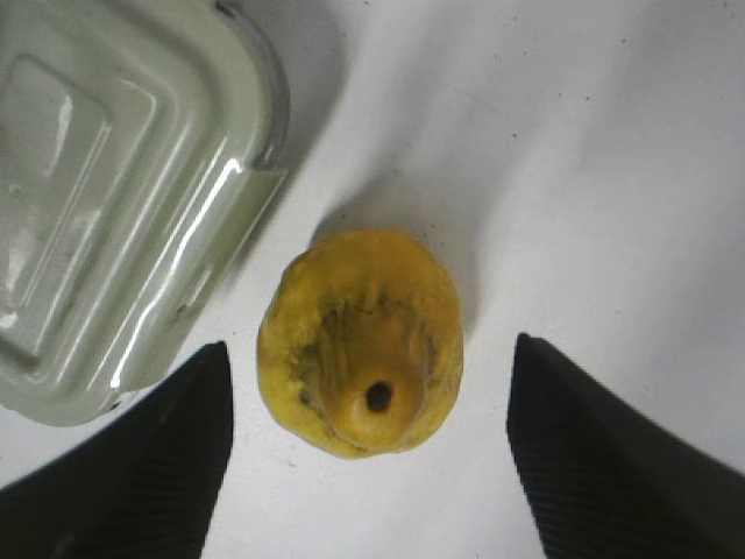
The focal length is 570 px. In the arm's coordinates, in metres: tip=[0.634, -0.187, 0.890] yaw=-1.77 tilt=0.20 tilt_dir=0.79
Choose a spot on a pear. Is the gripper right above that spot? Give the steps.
Pear: at (362, 338)
Going straight down, the gripper lands at: (375, 356)
Offset right in the image ~ -0.004 m
Offset up in the image ~ 0.000 m
Image right, in the arm's axes = (cos(yaw), sin(yaw)) = (cos(-1.77), sin(-1.77)) = (-0.198, -0.980)
Image up, in the arm's axes = (-sin(yaw), cos(yaw)) = (0.980, -0.198)
Move = offset right * image right + offset up * image up = -0.004 * (-0.198, -0.980) + 0.000 * (0.980, -0.198) = (0.001, 0.004) m
Goal = tip + move = (0.634, -0.187) + (0.001, 0.004) = (0.635, -0.183) m
Length of the move = sqrt(0.001**2 + 0.004**2) = 0.004 m
Lined up (within 0.02 m)? 0.004 < 0.02, so yes
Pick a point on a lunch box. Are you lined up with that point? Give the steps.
Lunch box: at (106, 175)
Going straight down, the gripper lands at: (375, 356)
Offset right in the image ~ -0.076 m
Offset up in the image ~ 0.035 m
Image right, in the arm's axes = (cos(yaw), sin(yaw)) = (cos(-1.77), sin(-1.77)) = (-0.198, -0.980)
Image up, in the arm's axes = (-sin(yaw), cos(yaw)) = (0.980, -0.198)
Move = offset right * image right + offset up * image up = -0.076 * (-0.198, -0.980) + 0.035 * (0.980, -0.198) = (0.049, 0.068) m
Goal = tip + move = (0.634, -0.187) + (0.049, 0.068) = (0.683, -0.119) m
Length of the move = sqrt(0.049**2 + 0.068**2) = 0.084 m
Lined up (within 0.02 m)? 0.084 >= 0.02, so no
